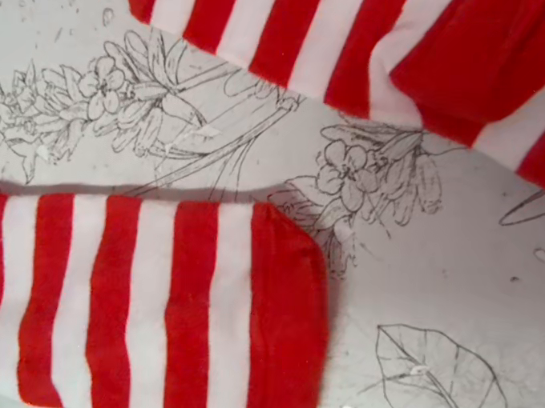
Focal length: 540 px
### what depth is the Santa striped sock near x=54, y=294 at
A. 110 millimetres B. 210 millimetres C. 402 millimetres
B.

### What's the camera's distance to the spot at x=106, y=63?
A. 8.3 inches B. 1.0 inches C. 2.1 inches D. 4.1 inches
A.

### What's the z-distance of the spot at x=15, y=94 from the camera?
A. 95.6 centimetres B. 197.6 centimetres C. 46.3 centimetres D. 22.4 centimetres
D.

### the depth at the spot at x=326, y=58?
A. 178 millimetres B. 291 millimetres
A.

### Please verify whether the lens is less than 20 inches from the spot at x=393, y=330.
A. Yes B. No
A.

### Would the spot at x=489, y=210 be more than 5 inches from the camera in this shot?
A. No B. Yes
B.

